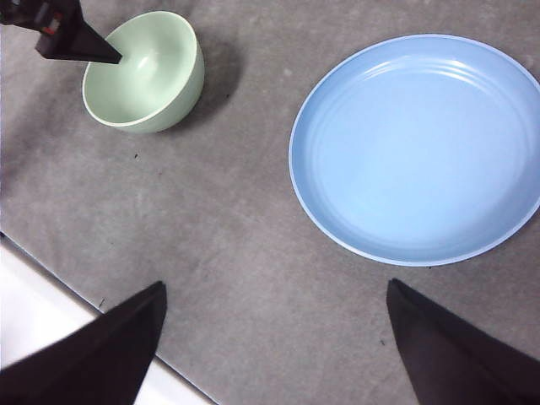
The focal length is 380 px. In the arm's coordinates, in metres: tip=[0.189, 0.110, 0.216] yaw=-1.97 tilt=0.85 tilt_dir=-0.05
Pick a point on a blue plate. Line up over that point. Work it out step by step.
Blue plate: pixel (415, 147)
Where the gripper would land: (367, 336)
Gap right in the picture ≈ 0.055 m
Gap up in the picture ≈ 0.151 m
Picture right, in the arm's axes = (cos(yaw), sin(yaw)) = (cos(-1.97), sin(-1.97)) = (-0.389, -0.921)
Picture up, in the arm's axes = (-sin(yaw), cos(yaw)) = (0.921, -0.389)
Move = gap right × picture right + gap up × picture up = 0.055 × (-0.389, -0.921) + 0.151 × (0.921, -0.389) = (0.118, -0.109) m
Target = tip + move = (0.189, 0.110) + (0.118, -0.109) = (0.307, 0.001) m
Length of the move = √(0.118² + (-0.109)²) = 0.161 m
Lined up before moving (within 0.02 m)? 0.161 ≥ 0.02, so no
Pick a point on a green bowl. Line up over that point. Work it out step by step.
Green bowl: pixel (145, 93)
Where the gripper would land: (367, 336)
Gap right in the picture ≈ -0.218 m
Gap up in the picture ≈ 0.259 m
Picture right, in the arm's axes = (cos(yaw), sin(yaw)) = (cos(-1.97), sin(-1.97)) = (-0.389, -0.921)
Picture up, in the arm's axes = (-sin(yaw), cos(yaw)) = (0.921, -0.389)
Move = gap right × picture right + gap up × picture up = -0.218 × (-0.389, -0.921) + 0.259 × (0.921, -0.389) = (0.323, 0.100) m
Target = tip + move = (0.189, 0.110) + (0.323, 0.100) = (0.512, 0.210) m
Length of the move = √(0.323² + 0.100²) = 0.338 m
Lined up before moving (within 0.02 m)? 0.338 ≥ 0.02, so no
